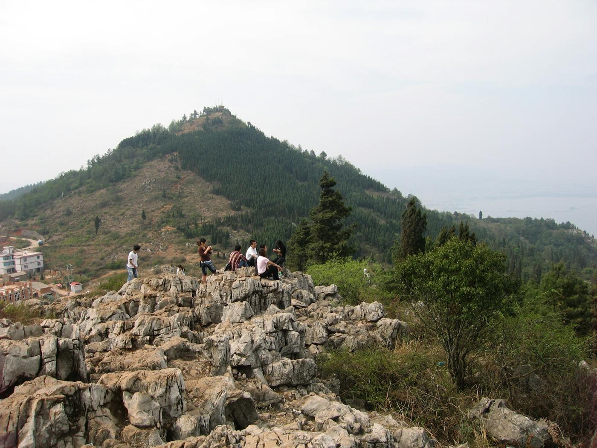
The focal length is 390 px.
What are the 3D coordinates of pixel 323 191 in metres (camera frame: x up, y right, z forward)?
(2.66, 2.06, 32.47)

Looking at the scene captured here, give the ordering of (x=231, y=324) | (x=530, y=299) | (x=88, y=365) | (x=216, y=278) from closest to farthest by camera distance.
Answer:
(x=88, y=365) → (x=231, y=324) → (x=216, y=278) → (x=530, y=299)

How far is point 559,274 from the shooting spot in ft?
93.6

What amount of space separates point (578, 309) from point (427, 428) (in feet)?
72.1

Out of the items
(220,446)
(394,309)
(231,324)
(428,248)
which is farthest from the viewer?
(428,248)

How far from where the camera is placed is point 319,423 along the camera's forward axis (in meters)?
7.63

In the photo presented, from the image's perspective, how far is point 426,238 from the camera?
36594 mm

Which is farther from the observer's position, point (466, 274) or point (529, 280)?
point (529, 280)

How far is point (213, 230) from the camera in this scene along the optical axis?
75.9 m

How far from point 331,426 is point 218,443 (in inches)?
87.9

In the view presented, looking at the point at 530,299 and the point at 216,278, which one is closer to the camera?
the point at 216,278

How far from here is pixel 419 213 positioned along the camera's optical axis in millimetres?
33062

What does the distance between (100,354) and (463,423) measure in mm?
9078

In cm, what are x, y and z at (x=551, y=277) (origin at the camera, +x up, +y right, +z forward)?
(-387, 1815, 2814)

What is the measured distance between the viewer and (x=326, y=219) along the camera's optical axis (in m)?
31.7

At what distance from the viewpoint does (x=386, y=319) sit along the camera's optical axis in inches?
549

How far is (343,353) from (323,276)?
10.7 m

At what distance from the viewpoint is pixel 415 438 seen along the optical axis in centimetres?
791

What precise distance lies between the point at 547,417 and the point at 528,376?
1.32m

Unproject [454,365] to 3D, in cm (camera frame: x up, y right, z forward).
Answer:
(-418, 461, 1161)

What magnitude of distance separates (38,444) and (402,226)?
31.1 m

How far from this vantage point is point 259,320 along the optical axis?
10719 millimetres

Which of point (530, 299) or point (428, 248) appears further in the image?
point (428, 248)
